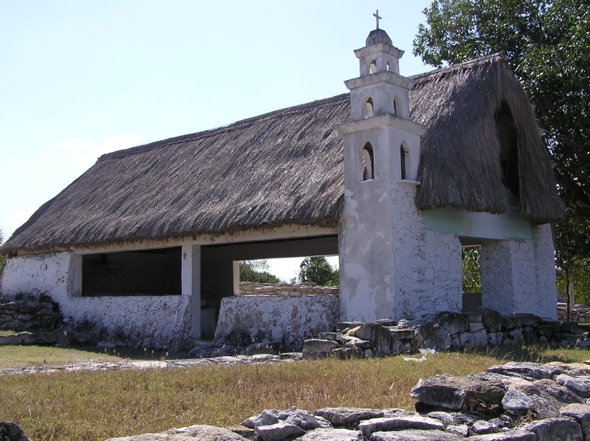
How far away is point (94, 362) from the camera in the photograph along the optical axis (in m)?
10.5

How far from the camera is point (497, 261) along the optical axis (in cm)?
1415

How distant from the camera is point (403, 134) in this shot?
38.3 ft

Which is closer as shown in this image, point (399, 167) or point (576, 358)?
point (576, 358)

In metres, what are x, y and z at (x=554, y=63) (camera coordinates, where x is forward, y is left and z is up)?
(15.79, -6.03, 3.66)

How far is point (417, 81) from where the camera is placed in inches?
563

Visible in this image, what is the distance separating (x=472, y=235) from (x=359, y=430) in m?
9.25

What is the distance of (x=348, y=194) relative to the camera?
11.8m

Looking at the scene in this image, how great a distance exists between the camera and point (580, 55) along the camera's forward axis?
49.5ft

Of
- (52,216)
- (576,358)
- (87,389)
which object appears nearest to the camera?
(87,389)

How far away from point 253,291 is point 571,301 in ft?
44.5

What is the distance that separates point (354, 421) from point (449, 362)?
360 cm

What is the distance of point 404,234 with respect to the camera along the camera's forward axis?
450 inches

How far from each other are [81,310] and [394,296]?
8696mm

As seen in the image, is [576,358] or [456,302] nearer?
[576,358]

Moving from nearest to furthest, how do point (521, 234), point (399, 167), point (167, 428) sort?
point (167, 428)
point (399, 167)
point (521, 234)

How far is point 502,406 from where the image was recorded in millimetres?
4900

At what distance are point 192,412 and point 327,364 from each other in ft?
9.81

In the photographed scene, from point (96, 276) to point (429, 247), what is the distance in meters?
10.5

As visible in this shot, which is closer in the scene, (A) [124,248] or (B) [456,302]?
(B) [456,302]

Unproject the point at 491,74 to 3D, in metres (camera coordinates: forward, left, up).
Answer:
(13.51, -3.90, 2.90)

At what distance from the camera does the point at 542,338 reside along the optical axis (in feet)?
39.1

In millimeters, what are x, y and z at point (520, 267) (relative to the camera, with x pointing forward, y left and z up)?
(14217, -4704, -987)
